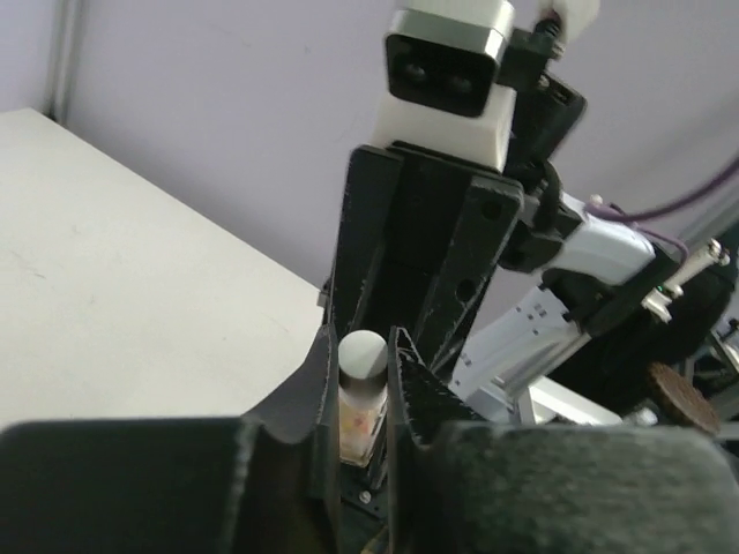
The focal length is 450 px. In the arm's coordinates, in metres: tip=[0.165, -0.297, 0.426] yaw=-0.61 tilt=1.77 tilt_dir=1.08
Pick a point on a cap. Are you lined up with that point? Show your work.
Cap: pixel (363, 353)
Spot straight below the gripper: below the image
Gap right in the image ~ -0.006 m
Gap up in the image ~ -0.019 m (measured parallel to the ground, though from here the point appears above the landing spot)
Image right, in the arm's axes = (cos(yaw), sin(yaw)) = (cos(-0.61), sin(-0.61)) = (0.820, -0.573)
Image up, in the arm's axes = (-sin(yaw), cos(yaw)) = (0.573, 0.820)
Move = gap right * image right + gap up * image up = -0.006 * (0.820, -0.573) + (-0.019) * (0.573, 0.820) = (-0.016, -0.012) m
Goal = tip + move = (0.165, -0.297) + (-0.016, -0.012) = (0.149, -0.309) m
Distance to move = sqrt((-0.016)**2 + (-0.012)**2) = 0.02000 m
Lined up (within 0.02 m)? 0.02000 >= 0.02, so no
